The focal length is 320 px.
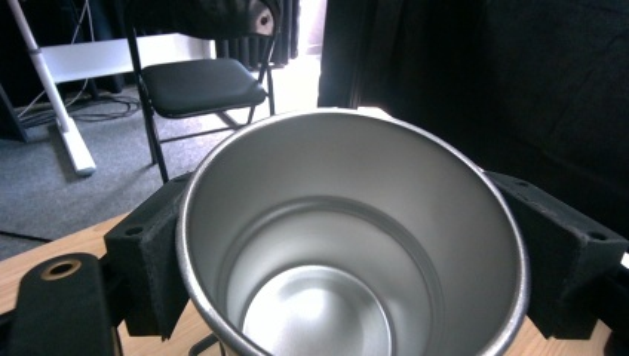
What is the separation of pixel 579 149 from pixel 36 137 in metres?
2.217

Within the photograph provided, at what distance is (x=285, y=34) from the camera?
2443 millimetres

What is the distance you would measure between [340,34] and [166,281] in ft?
5.155

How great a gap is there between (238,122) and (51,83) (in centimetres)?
81.0

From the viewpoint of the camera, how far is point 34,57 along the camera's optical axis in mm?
1271

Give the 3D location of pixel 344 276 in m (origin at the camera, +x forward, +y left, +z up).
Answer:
(0.115, -0.011, -0.035)

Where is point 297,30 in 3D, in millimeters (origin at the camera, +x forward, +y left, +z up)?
(2477, 133, 1141)

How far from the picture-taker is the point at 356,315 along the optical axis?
107 mm

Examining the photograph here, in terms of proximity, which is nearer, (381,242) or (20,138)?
(381,242)

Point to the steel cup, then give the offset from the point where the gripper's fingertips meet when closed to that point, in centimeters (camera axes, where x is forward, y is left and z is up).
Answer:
[349, 245], offset (-0.2, -0.2, -1.6)

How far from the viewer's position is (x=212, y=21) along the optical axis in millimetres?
922

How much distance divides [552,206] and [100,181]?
5.131 feet

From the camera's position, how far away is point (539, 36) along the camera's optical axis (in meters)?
1.028

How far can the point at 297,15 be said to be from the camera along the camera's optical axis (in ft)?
7.906

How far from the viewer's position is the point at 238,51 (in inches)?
83.92

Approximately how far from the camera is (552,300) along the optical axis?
2.76 inches

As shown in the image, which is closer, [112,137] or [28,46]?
[28,46]

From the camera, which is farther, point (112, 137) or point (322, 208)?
point (112, 137)
